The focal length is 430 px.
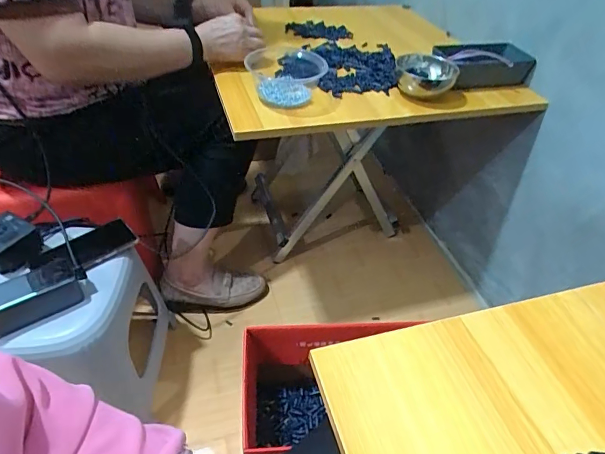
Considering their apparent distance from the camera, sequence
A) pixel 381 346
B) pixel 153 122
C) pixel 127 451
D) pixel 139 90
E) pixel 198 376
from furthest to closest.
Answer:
pixel 198 376, pixel 153 122, pixel 139 90, pixel 381 346, pixel 127 451

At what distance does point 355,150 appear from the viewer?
0.960 metres

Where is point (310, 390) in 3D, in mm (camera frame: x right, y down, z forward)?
(16, 325, 856)

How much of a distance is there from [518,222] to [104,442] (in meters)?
0.926

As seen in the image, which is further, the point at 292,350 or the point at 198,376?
the point at 198,376

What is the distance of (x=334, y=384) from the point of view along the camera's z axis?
0.385 meters

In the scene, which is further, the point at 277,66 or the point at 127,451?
the point at 277,66

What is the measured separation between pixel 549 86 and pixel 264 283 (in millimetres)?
738

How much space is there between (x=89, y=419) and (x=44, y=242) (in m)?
0.557

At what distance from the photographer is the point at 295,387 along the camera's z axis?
869mm

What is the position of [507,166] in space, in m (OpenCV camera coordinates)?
(0.459, -0.135, 0.961)

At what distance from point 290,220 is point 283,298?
28.7 cm

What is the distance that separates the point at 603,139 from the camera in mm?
745

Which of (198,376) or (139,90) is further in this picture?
(198,376)

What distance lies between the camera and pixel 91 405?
0.921ft

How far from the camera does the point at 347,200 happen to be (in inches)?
51.98

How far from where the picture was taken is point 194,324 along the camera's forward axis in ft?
3.216

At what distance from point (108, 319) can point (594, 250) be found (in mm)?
859

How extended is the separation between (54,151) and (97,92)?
5.59 inches

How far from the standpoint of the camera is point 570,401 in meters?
0.367

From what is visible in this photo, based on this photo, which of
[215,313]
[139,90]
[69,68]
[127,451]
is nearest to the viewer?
[127,451]

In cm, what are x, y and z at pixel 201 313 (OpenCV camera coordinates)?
(-23.4, 20.1, 99.3)

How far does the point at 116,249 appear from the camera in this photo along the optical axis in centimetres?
71.7
